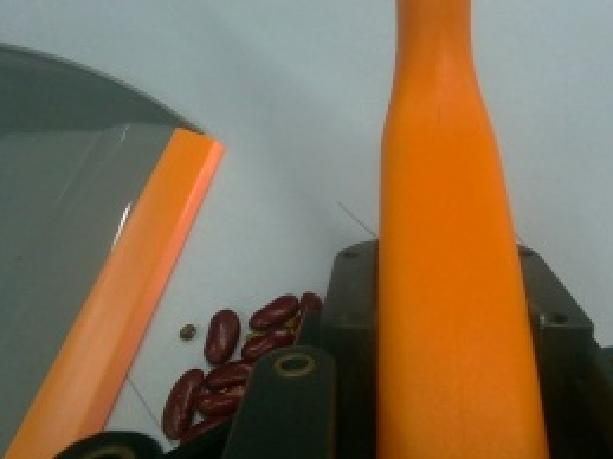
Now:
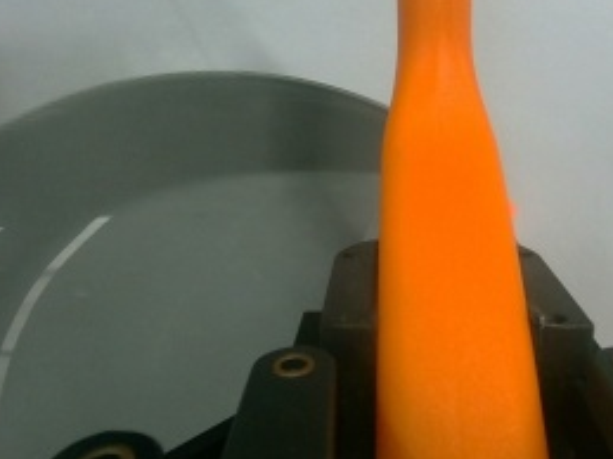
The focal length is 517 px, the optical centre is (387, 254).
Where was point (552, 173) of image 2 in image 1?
[257, 109]
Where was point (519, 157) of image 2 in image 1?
[226, 97]
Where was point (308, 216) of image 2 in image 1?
out of view
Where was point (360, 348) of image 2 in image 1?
on the gripper
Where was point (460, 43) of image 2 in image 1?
moved
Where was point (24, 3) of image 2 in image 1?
out of view
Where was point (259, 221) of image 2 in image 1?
out of view
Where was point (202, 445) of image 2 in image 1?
on the gripper
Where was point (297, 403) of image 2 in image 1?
on the gripper
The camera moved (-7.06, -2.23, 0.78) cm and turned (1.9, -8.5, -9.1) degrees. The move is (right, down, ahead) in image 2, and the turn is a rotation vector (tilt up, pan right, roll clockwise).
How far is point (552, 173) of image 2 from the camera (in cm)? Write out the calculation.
Match in image 1: (257, 109)
Lens distortion: small
With the camera's turn undone = (257, 109) rotated by (-1.9, 8.5, 9.1) degrees = (359, 118)
Shift in x = 359 - 552 = -193 px
Pixels from centre = 359 - 387 = -28 px
Depth = (focal length * move right - pixels from centre * move ahead) / shift = (517 * (-7.06) - (-28) * 0.78) / (-193) = (-3650.02 - (-21.84)) / (-193) = -3628.18 / (-193) = 18.8 cm
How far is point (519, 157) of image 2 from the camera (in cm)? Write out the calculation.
Match in image 1: (226, 97)
Lens distortion: small
With the camera's turn undone = (226, 97) rotated by (-1.9, 8.5, 9.1) degrees = (332, 103)
Shift in x = 332 - 519 = -187 px
Pixels from centre = 332 - 387 = -55 px
Depth = (focal length * move right - pixels from centre * move ahead) / shift = (517 * (-7.06) - (-55) * 0.78) / (-187) = (-3650.02 - (-42.9)) / (-187) = -3607.12 / (-187) = 19.3 cm
